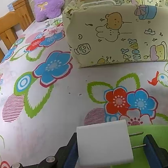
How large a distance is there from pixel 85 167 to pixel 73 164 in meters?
0.012

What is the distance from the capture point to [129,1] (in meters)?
0.228

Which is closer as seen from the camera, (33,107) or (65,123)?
(65,123)

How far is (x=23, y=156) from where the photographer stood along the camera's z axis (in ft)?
0.439

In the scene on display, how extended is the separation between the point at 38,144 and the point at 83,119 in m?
0.071

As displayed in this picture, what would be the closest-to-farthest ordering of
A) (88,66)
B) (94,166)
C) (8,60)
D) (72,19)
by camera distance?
(94,166), (72,19), (88,66), (8,60)

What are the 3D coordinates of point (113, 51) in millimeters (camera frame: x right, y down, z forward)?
(41, -48, 174)

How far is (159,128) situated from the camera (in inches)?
4.26

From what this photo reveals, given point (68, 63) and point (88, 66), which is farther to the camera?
point (68, 63)

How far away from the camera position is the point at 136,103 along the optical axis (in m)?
0.145

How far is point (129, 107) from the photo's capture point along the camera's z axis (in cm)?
14.5

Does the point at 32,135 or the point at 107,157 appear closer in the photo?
the point at 107,157

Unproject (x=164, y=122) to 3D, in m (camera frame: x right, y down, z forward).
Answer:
(0.094, 0.044, 0.120)

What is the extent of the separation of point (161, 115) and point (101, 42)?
124 mm

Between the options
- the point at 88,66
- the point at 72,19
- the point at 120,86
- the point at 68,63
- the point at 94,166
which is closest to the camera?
the point at 94,166

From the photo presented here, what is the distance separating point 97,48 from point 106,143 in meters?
0.127

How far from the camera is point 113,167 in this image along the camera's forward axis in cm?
9.8

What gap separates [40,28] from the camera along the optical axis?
41.1 cm

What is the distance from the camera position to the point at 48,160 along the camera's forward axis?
0.233ft

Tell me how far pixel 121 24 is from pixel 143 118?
0.119 metres

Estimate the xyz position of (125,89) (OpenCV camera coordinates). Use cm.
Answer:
(5.6, 0.7, 16.2)

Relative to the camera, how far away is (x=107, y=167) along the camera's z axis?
106 millimetres

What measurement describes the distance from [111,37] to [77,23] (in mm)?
49
